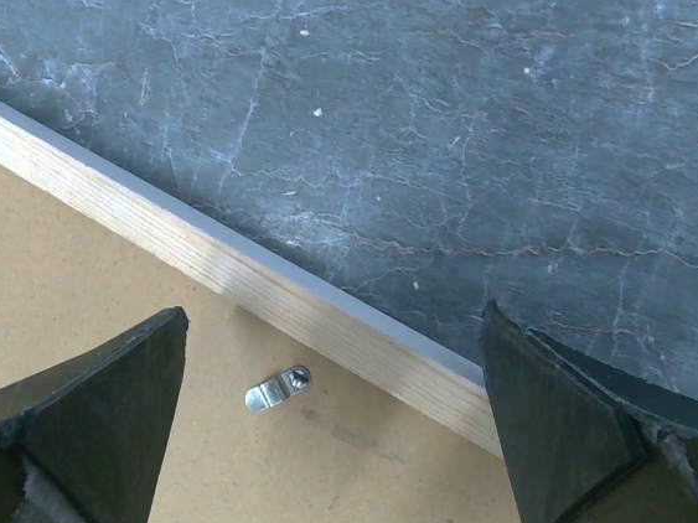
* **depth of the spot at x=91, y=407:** 9.0 cm
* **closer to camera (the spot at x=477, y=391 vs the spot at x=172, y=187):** the spot at x=477, y=391
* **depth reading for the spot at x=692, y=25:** 14.3 cm
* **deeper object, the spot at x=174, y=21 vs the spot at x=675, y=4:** the spot at x=174, y=21
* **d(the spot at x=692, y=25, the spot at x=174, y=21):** 15.7 cm
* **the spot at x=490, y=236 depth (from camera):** 16.0 cm
